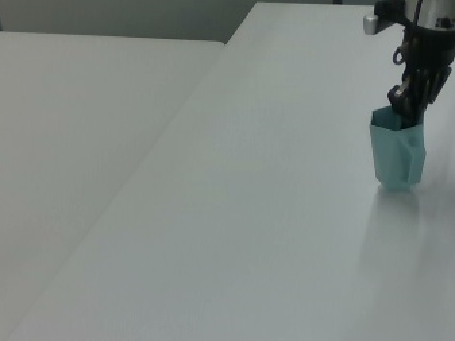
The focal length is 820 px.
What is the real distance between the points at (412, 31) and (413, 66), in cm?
4.9
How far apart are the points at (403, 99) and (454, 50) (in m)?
0.09
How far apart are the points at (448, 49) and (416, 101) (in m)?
0.10
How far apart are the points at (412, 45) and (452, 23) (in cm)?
6.4
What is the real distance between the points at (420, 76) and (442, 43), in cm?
6.0
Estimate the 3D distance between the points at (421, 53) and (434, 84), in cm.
8.0
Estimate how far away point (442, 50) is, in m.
1.11
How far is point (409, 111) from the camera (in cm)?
118.2
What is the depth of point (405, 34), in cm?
113.5
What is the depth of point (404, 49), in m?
1.14
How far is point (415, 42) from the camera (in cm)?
111.9
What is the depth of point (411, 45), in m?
1.13
